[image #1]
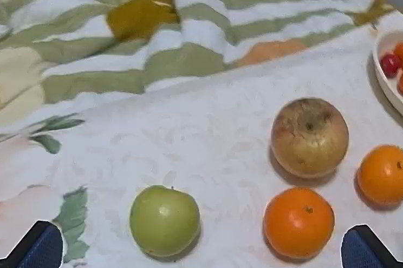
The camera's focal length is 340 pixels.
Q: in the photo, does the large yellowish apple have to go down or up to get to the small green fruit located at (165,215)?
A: down
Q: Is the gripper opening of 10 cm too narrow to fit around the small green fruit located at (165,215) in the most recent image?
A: no
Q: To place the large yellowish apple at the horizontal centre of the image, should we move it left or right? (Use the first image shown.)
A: left
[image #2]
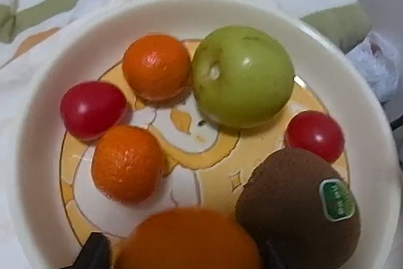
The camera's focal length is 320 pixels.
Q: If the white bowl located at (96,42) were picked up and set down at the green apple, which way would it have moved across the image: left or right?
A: right
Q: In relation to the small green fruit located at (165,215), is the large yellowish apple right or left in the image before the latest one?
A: right
